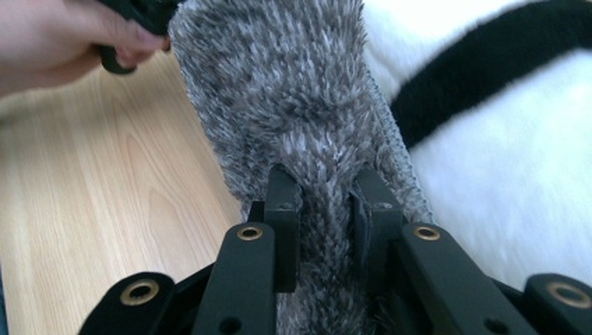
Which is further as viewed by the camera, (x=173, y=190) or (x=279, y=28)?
(x=173, y=190)

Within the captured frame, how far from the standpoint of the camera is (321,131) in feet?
0.28

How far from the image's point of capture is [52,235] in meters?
0.23

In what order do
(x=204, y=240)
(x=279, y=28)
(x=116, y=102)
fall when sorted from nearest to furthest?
(x=279, y=28) → (x=204, y=240) → (x=116, y=102)

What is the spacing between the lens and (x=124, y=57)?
19.6 cm

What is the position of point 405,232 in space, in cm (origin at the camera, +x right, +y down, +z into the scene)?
(2.6, 1.5, 7.1)

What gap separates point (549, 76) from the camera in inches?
3.31

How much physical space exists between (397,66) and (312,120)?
5.2cm

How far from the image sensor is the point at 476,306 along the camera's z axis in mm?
49

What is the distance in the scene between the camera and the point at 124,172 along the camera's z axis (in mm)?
240

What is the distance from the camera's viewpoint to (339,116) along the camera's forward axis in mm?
85

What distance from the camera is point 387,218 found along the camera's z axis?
74mm

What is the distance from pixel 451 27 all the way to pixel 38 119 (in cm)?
34.3

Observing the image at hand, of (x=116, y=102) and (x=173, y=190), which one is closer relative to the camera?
(x=173, y=190)

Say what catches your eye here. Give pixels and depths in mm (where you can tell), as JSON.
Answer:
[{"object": "cloth", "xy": [293, 90], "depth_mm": 83}, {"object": "panda", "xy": [503, 161]}]

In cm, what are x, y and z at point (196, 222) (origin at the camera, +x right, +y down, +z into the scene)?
(-6.9, 3.8, 21.1)

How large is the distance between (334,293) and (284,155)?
4.2 centimetres

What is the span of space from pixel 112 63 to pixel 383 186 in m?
0.21
